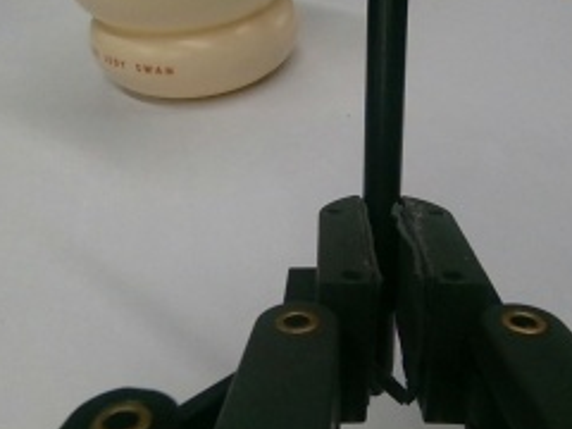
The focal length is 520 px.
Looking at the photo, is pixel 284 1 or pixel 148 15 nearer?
pixel 148 15

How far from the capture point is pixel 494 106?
22.7 cm

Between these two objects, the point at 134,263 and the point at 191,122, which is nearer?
the point at 134,263

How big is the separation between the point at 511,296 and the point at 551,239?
0.101ft

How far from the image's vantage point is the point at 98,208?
0.665 ft

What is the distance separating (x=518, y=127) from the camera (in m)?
0.214

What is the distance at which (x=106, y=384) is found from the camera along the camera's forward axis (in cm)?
14.6

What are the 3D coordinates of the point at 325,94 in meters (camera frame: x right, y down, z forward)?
(0.019, -0.057, 0.248)

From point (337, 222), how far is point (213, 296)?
88 millimetres

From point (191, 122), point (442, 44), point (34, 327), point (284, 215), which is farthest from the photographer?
point (442, 44)

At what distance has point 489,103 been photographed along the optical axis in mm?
229

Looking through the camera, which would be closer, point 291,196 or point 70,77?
point 291,196

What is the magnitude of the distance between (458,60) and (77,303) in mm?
208

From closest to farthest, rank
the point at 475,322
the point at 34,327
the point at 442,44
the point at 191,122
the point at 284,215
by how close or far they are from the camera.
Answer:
the point at 475,322, the point at 34,327, the point at 284,215, the point at 191,122, the point at 442,44

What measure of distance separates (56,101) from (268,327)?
237 mm

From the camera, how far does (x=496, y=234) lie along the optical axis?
0.557 ft

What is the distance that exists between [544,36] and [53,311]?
269 millimetres

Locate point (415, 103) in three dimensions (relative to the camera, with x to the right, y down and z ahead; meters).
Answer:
(0.060, -0.051, 0.235)

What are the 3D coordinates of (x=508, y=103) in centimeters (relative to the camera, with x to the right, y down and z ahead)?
(10.1, -5.1, 22.8)

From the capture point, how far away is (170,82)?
0.236 metres

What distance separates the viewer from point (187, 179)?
21.0cm

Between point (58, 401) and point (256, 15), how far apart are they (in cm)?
17.4

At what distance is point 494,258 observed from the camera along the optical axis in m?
0.163
